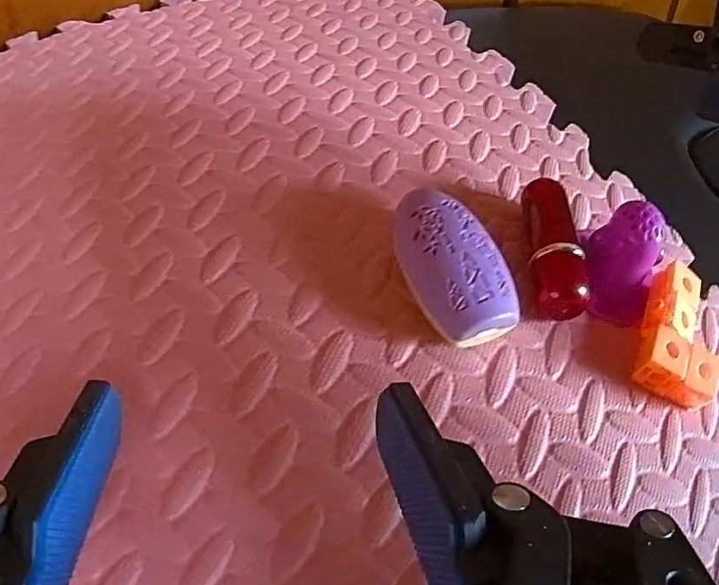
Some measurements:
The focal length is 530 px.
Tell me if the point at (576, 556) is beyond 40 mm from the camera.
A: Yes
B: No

A

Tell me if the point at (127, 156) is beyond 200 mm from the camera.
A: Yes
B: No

A

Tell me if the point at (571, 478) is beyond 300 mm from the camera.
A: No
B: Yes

A

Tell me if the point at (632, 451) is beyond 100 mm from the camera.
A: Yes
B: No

A

